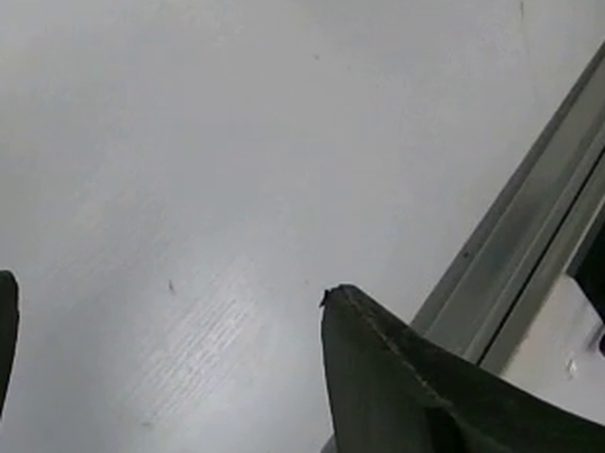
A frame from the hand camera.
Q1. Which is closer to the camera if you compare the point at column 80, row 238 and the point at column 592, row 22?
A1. the point at column 80, row 238

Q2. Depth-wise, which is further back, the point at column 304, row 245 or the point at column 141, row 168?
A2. the point at column 304, row 245

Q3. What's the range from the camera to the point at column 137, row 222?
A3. about 32.0cm

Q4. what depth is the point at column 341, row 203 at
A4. about 39.2cm

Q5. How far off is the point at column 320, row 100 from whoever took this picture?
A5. about 39.3cm

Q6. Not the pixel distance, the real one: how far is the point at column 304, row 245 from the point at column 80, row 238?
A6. about 11.5cm

